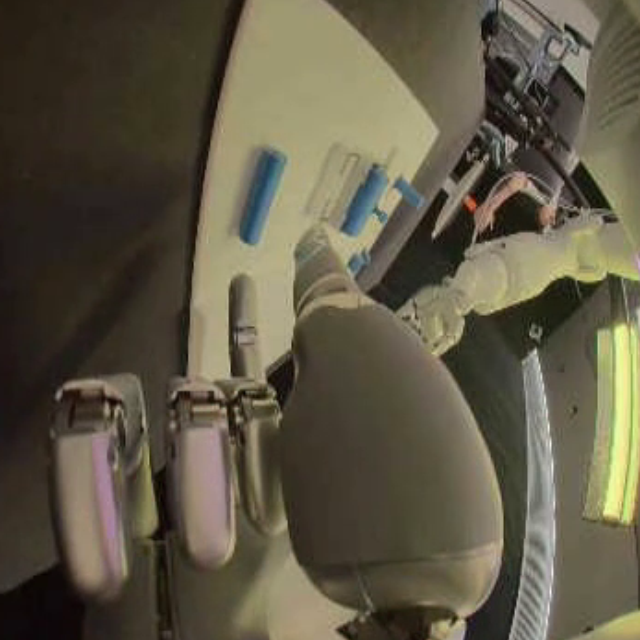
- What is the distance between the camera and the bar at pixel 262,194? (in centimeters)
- 13.5 cm.
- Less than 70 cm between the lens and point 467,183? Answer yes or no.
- No.
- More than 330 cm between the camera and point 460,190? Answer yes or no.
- No.
